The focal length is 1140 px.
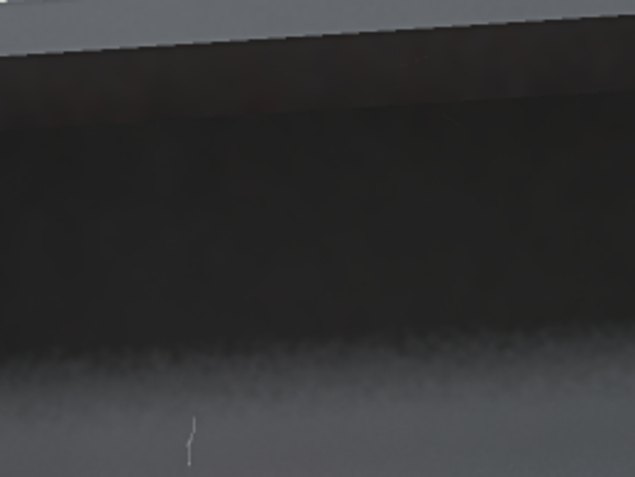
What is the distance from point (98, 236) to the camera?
171 millimetres

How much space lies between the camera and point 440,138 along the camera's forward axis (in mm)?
171

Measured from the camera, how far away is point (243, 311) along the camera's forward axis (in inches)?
6.73

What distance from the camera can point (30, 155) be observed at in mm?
171

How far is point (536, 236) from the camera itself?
6.73 inches

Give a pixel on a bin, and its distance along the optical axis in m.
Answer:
[457, 297], 0.171 m

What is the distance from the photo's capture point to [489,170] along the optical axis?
17.1cm

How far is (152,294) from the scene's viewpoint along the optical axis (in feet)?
0.560
